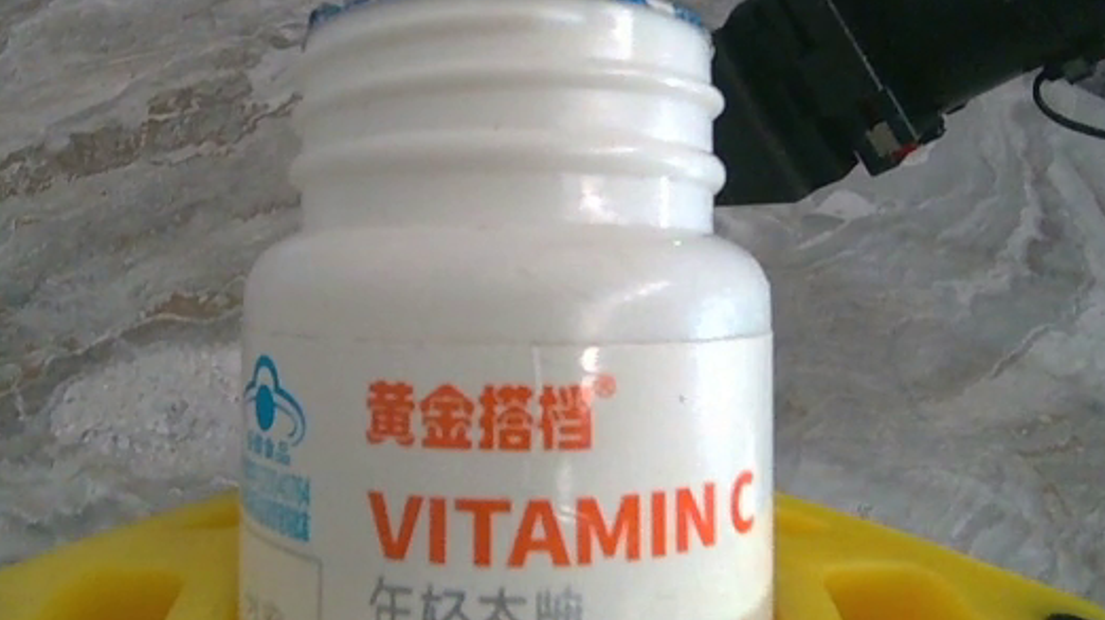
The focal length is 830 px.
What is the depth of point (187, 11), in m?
0.433
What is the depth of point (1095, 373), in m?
0.383
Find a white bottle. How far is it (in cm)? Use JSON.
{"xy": [506, 485], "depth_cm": 5.6}
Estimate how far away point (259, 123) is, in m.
0.390
